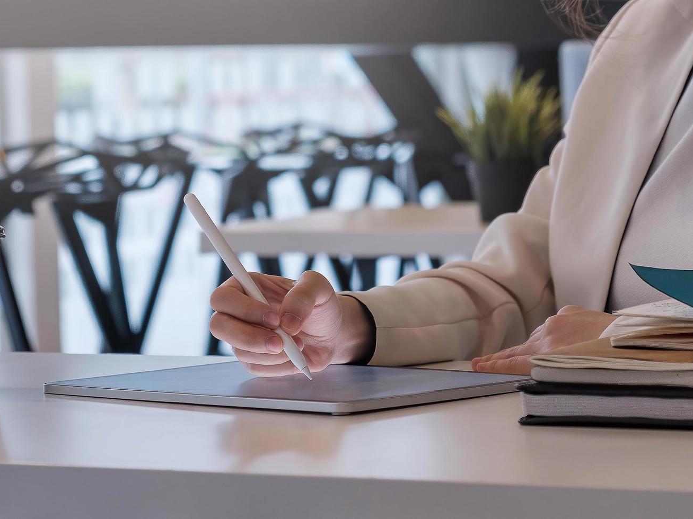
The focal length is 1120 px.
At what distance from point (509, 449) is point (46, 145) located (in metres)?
3.17

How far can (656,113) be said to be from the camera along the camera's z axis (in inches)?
48.2

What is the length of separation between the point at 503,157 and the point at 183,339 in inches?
102

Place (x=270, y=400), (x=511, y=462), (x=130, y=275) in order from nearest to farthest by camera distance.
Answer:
(x=511, y=462) → (x=270, y=400) → (x=130, y=275)

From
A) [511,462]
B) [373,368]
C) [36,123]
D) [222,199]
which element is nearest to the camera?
[511,462]

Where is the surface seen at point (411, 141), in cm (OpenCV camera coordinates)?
(28, -50, 478)

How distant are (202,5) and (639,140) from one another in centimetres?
227

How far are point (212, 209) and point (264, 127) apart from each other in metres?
0.50

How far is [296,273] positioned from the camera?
201 inches

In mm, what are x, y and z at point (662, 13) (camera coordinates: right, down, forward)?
(354, -276, 1276)

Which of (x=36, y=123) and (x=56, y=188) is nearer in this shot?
(x=56, y=188)

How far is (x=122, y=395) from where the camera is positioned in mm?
763

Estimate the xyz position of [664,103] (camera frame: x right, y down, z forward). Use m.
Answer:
(0.34, -0.17, 1.22)

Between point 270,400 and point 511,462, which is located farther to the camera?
point 270,400

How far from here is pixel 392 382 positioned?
0.80 metres

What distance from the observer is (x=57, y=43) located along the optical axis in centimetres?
323

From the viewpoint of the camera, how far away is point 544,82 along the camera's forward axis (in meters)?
4.70

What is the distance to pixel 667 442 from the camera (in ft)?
1.97

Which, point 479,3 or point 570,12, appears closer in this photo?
point 570,12

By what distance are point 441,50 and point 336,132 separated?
1.28m

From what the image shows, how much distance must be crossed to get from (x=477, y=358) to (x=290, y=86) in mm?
4999

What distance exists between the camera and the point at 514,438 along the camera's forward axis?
613mm

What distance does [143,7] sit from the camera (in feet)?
10.7
